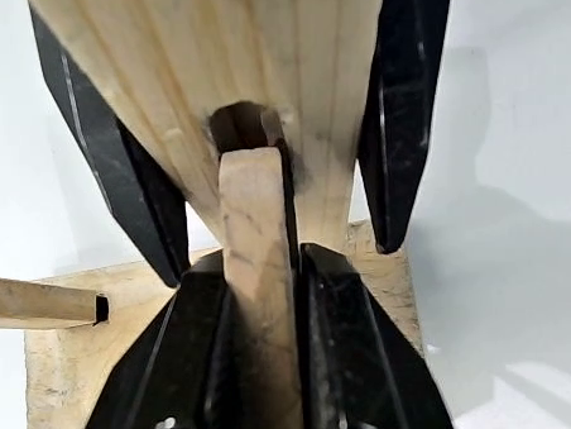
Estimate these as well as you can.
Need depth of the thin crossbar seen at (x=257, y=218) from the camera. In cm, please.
The camera is 7.2 centimeters from the thin crossbar seen at (x=257, y=218).
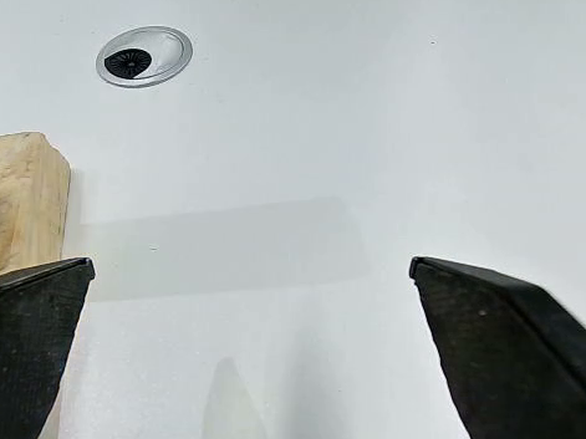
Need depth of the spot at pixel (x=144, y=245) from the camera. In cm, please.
The camera is 16.2 centimeters from the spot at pixel (x=144, y=245).
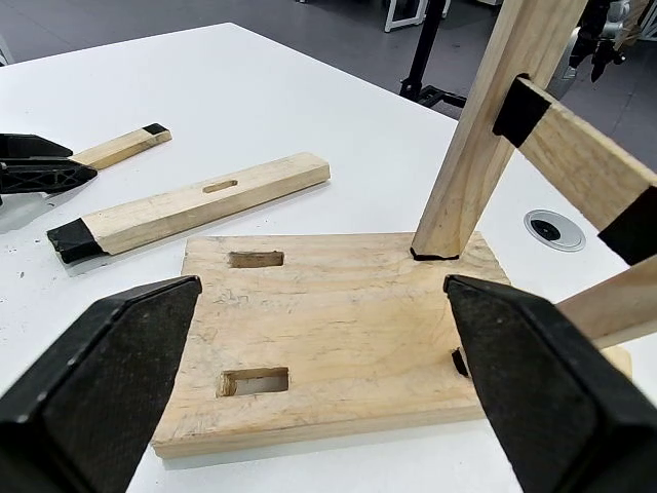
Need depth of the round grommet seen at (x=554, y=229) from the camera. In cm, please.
The camera is 30.7 centimeters from the round grommet seen at (x=554, y=229).
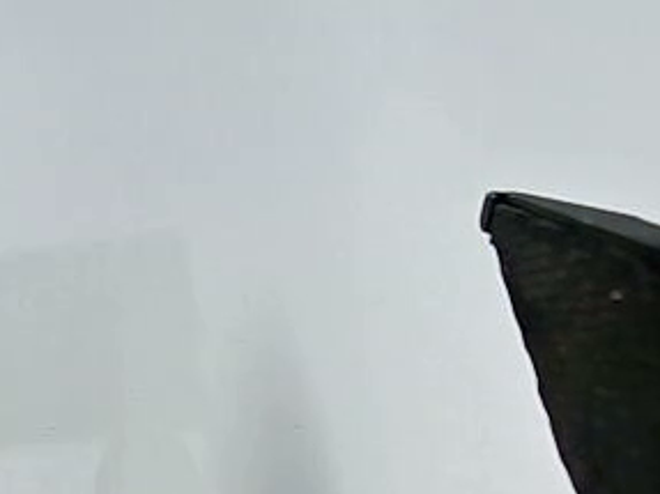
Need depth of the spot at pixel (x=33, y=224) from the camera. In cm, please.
The camera is 14.6 centimeters from the spot at pixel (x=33, y=224).
